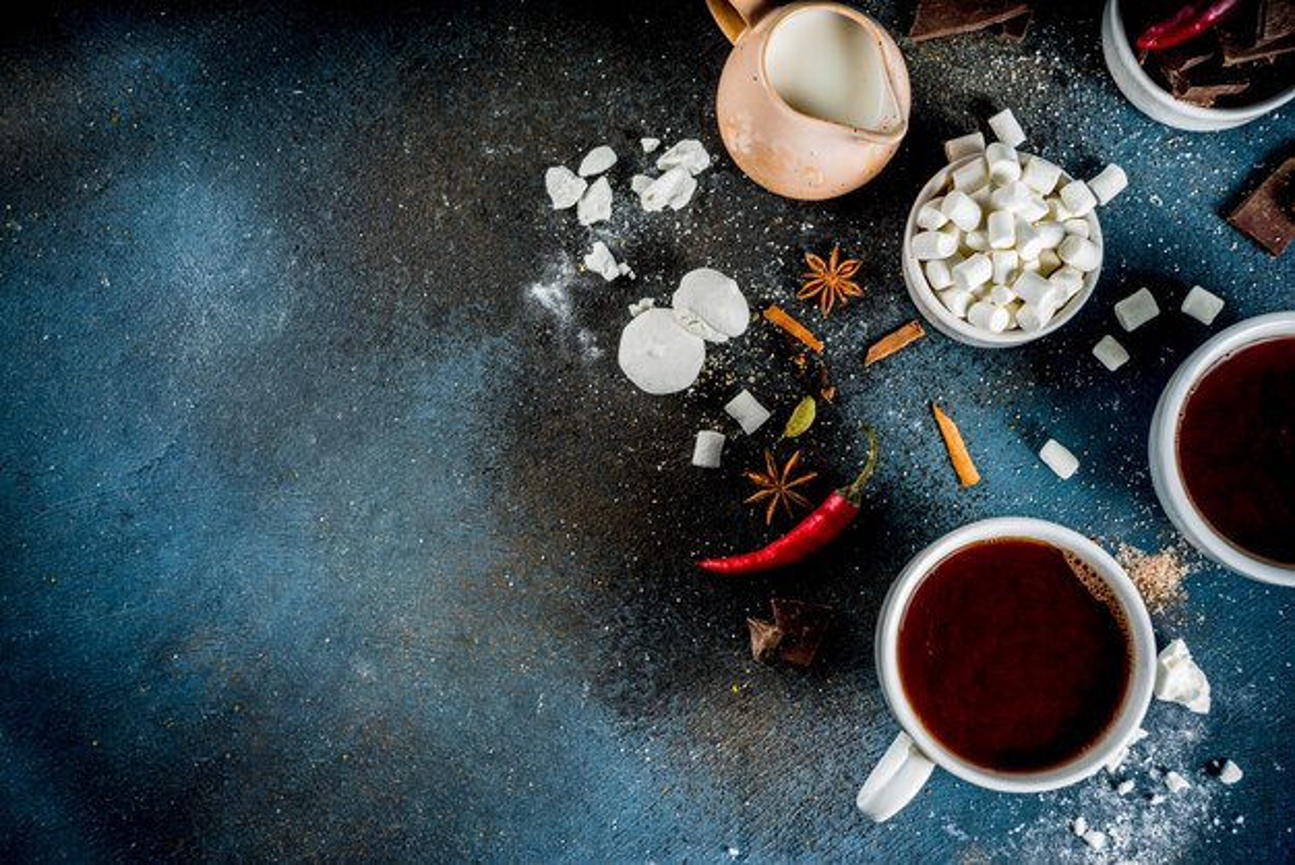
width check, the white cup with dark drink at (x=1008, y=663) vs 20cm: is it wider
nope
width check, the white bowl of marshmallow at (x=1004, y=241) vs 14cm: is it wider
nope
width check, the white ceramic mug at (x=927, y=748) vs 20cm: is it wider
nope
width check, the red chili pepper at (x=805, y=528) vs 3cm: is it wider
nope
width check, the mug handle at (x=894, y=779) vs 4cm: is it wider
nope
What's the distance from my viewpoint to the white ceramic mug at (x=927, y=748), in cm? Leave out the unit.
44.9
